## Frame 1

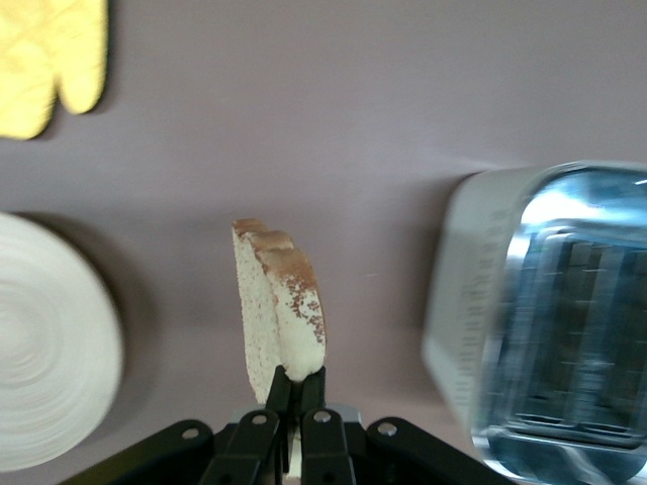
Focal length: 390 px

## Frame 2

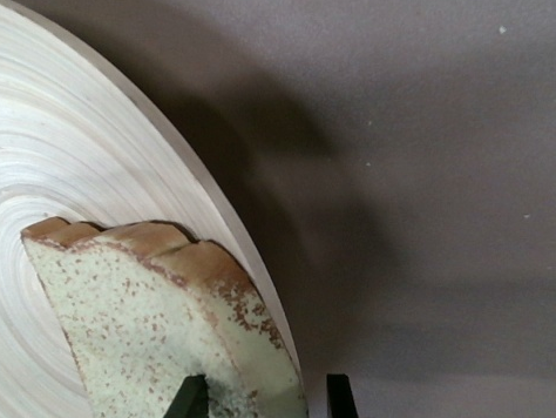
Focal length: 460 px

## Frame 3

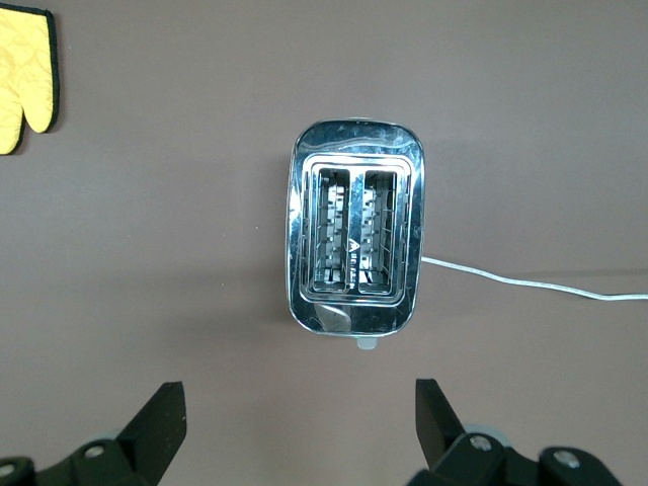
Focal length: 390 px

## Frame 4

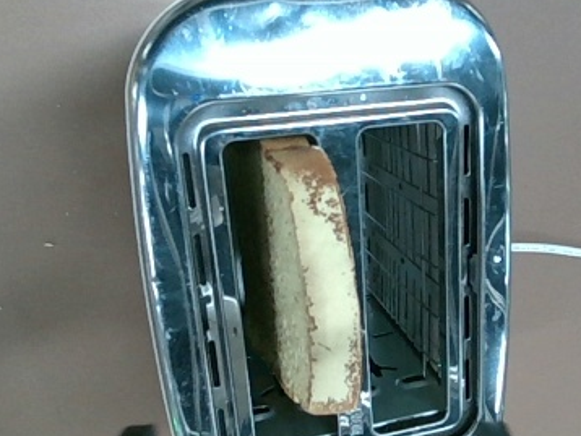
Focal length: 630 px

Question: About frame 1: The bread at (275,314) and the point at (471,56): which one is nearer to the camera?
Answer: Between the bread at (275,314) and the point at (471,56), the one that comes first in depth is the bread at (275,314).

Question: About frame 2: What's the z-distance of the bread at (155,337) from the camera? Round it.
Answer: The camera depth at the bread at (155,337) is 17 centimeters.

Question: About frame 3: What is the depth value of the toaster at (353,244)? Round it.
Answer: The camera is separated from the toaster at (353,244) by 44 centimeters.

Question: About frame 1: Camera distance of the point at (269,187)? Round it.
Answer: The point at (269,187) is at a depth of 44 centimeters.

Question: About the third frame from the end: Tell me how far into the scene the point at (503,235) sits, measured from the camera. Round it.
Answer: The point at (503,235) sits 15 centimeters from the camera.

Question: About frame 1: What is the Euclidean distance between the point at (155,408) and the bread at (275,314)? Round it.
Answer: The straight-line distance between the point at (155,408) and the bread at (275,314) is 43 centimeters.

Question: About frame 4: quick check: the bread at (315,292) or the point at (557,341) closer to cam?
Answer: Looking at the bread at (315,292) and the point at (557,341), the camera sits closer to the bread at (315,292).

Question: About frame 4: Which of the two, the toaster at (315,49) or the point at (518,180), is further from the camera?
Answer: Depth comparison of the toaster at (315,49) and the point at (518,180): the farther is the point at (518,180).

